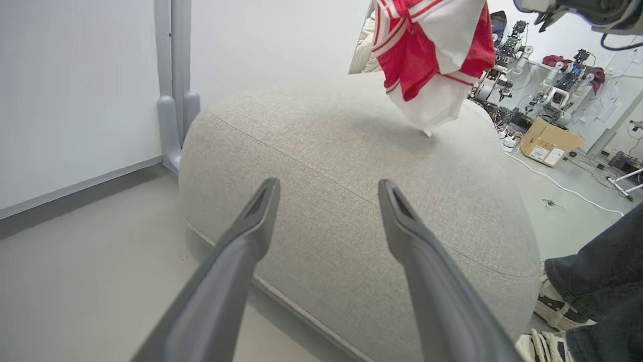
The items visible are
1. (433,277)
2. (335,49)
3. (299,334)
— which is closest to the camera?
(433,277)

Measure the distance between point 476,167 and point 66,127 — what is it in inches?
27.75

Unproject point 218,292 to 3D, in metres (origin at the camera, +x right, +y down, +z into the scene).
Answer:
(-0.026, 0.030, 0.060)

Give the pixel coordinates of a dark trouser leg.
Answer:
(598,271)

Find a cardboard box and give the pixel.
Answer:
(547,143)

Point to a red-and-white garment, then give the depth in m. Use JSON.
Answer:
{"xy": [432, 56], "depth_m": 0.326}

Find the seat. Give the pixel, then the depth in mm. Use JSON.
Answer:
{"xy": [352, 165], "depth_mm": 310}

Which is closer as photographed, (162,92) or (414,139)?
(414,139)

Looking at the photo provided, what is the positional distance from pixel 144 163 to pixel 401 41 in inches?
24.50

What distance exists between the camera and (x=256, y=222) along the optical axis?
0.266 ft

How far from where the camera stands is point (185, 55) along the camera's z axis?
1.829ft

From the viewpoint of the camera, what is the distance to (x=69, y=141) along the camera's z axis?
0.435 m

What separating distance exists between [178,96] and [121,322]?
1.570ft

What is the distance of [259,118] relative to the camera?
35.4 centimetres

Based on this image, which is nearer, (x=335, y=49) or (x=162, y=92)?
(x=162, y=92)

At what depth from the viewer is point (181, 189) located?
413 mm

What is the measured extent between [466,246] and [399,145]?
162mm

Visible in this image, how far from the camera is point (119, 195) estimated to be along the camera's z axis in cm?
57.2

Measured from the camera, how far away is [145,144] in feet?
1.874

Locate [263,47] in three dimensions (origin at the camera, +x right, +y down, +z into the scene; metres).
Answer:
(-0.178, -0.384, 0.749)

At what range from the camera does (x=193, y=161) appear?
372 millimetres
